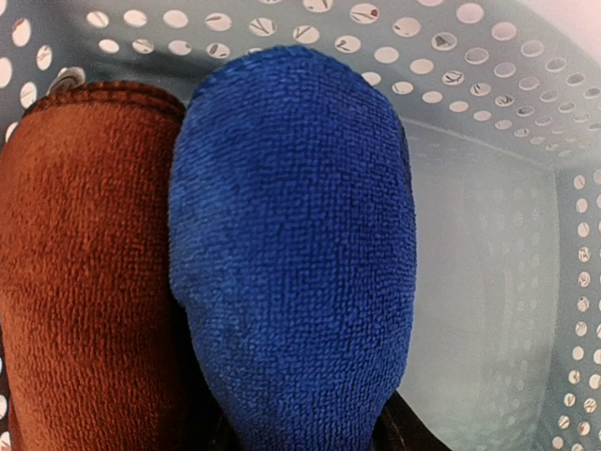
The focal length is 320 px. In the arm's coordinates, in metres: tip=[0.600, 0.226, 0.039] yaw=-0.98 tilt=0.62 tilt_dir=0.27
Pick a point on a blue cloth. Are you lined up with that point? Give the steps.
Blue cloth: at (293, 216)
Where the gripper would land if lowered straight down: (306, 386)
Offset right in the picture ≈ -0.013 m
Offset up in the picture ≈ 0.046 m
Picture right, in the arm's axes = (cos(yaw), sin(yaw)) = (cos(-0.98), sin(-0.98)) = (0.557, -0.830)
Picture up, in the arm's axes = (-sin(yaw), cos(yaw)) = (0.830, 0.557)
Move = offset right · picture right + offset up · picture up = -0.013 · (0.557, -0.830) + 0.046 · (0.830, 0.557) = (0.031, 0.036) m
Goal = tip + move = (0.600, 0.226) + (0.031, 0.036) = (0.631, 0.262) m
Distance to move = √(0.031² + 0.036²) = 0.048 m
Lined up (within 0.02 m)? 0.048 ≥ 0.02, so no
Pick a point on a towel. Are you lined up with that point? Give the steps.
Towel: at (95, 331)
Where the gripper would land if lowered straight down: (306, 386)
Offset right in the picture ≈ -0.050 m
Offset up in the picture ≈ 0.025 m
Picture right, in the arm's axes = (cos(yaw), sin(yaw)) = (cos(-0.98), sin(-0.98)) = (0.557, -0.830)
Picture up, in the arm's axes = (-sin(yaw), cos(yaw)) = (0.830, 0.557)
Move = offset right · picture right + offset up · picture up = -0.050 · (0.557, -0.830) + 0.025 · (0.830, 0.557) = (-0.007, 0.055) m
Goal = tip + move = (0.600, 0.226) + (-0.007, 0.055) = (0.593, 0.281) m
Distance to move = √((-0.007)² + 0.055²) = 0.055 m
Lined up (within 0.02 m)? 0.055 ≥ 0.02, so no
